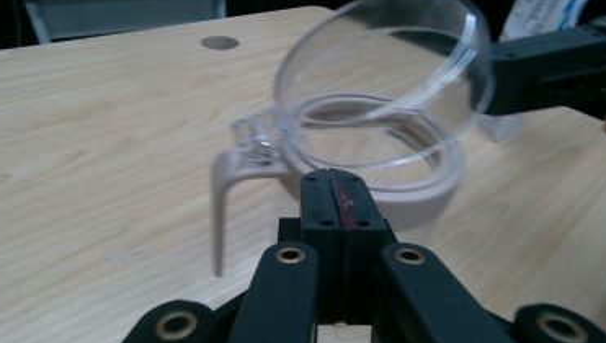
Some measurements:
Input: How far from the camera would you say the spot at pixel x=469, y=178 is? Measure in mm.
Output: 290 mm
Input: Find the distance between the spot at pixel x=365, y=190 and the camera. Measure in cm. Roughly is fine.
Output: 10 cm
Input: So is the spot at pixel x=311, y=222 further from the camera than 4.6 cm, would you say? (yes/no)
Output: yes
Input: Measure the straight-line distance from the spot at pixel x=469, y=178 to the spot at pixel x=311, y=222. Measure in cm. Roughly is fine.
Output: 25 cm
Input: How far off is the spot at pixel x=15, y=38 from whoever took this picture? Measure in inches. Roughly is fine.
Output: 54 in
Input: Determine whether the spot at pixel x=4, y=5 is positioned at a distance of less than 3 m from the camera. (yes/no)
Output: yes
